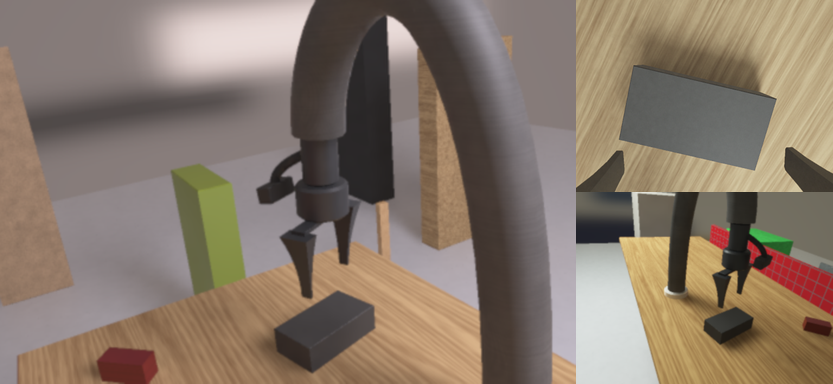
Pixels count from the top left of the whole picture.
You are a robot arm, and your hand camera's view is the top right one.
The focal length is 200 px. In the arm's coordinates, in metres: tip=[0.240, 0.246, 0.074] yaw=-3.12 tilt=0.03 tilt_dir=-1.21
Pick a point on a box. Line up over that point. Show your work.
Box: pixel (696, 117)
Spot straight below the gripper: (698, 127)
Gap right in the picture ~ -0.003 m
Gap up in the picture ~ 0.010 m
Picture right, in the arm's axes = (cos(yaw), sin(yaw)) = (cos(-3.12), sin(-3.12)) = (-1.000, -0.022)
Picture up, in the arm's axes = (-sin(yaw), cos(yaw)) = (0.022, -1.000)
Move = gap right * picture right + gap up * picture up = -0.003 * (-1.000, -0.022) + 0.010 * (0.022, -1.000) = (0.003, -0.010) m
New position = tip + move = (0.240, 0.246) + (0.003, -0.010) = (0.243, 0.236) m
Distance to move = sqrt(0.003**2 + (-0.010)**2) = 0.010 m
Already lined up (within 0.02 m)? 0.010 < 0.02, so yes
